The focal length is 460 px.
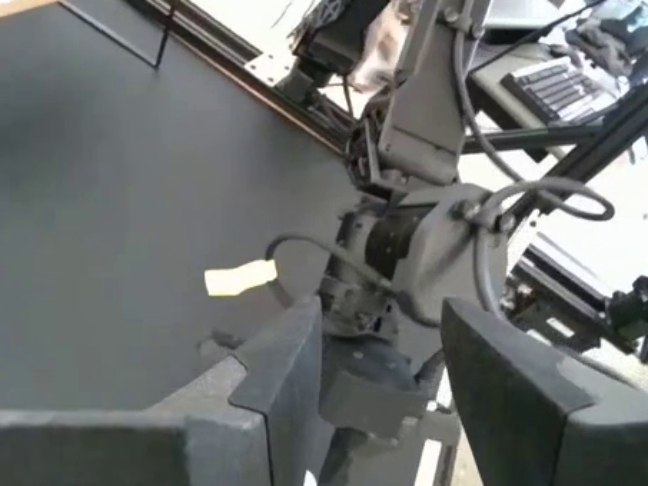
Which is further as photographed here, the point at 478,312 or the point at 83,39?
the point at 83,39

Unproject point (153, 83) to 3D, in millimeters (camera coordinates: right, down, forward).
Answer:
(-218, -205, 595)

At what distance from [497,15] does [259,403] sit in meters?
1.201

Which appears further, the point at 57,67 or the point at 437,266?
the point at 57,67

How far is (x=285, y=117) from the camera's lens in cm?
67.7

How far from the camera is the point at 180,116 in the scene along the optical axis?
0.581 metres

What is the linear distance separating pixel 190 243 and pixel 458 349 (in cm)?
41.7

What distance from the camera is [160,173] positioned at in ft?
1.682

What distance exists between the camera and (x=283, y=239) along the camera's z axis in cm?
52.0

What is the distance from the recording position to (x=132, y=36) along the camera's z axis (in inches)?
24.94

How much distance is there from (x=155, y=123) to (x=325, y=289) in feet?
1.195

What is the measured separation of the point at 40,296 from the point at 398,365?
29.7cm

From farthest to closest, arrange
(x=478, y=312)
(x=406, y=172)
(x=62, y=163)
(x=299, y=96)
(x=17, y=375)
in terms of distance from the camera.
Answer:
(x=299, y=96) > (x=62, y=163) > (x=17, y=375) > (x=406, y=172) > (x=478, y=312)

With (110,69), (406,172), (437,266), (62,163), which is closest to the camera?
(437,266)

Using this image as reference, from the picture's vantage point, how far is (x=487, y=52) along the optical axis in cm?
111.3

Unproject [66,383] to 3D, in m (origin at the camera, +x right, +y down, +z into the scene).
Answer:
(-0.194, 0.106, 0.351)

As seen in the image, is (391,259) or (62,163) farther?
(62,163)

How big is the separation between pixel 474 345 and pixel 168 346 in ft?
1.197

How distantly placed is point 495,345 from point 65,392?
36.2 centimetres

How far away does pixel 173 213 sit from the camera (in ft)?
1.605

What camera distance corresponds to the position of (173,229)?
478 mm

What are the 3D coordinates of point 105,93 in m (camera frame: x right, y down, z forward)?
(-0.258, -0.176, 0.547)

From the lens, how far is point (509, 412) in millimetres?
71
